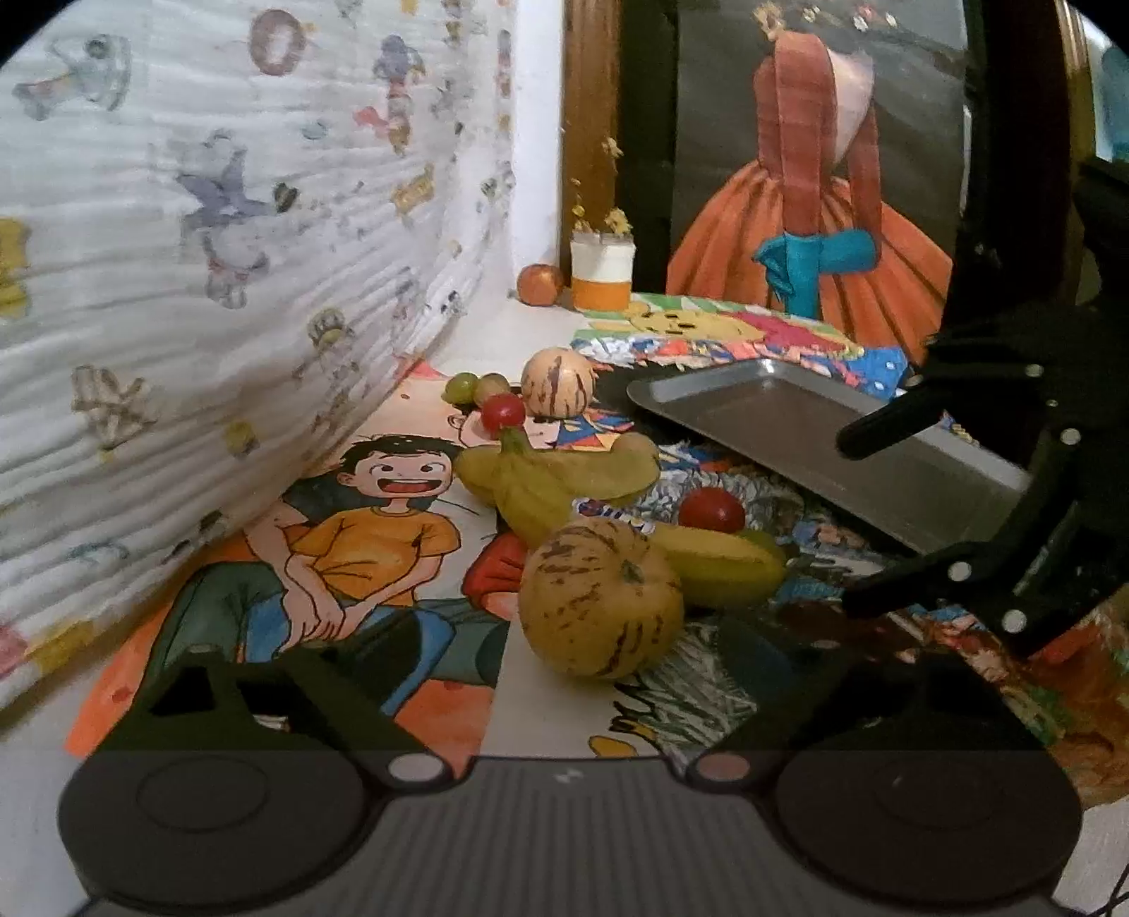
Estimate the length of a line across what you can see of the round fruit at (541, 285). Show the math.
Physical size ~ 6.4 cm
Endpoints: (516, 285), (564, 285)
Apparent size = 564 - 516 = 48 px
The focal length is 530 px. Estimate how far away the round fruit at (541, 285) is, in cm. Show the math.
Distance = focal length * physical size / apparent size = 530 * 6.4 / 48 = 70.7 cm
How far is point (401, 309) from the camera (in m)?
0.327
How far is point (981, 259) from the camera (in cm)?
74.8
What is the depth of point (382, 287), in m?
0.290
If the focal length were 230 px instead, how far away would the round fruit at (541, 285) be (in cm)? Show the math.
Distance = focal length * physical size / apparent size = 230 * 6.4 / 48 = 30.7 cm
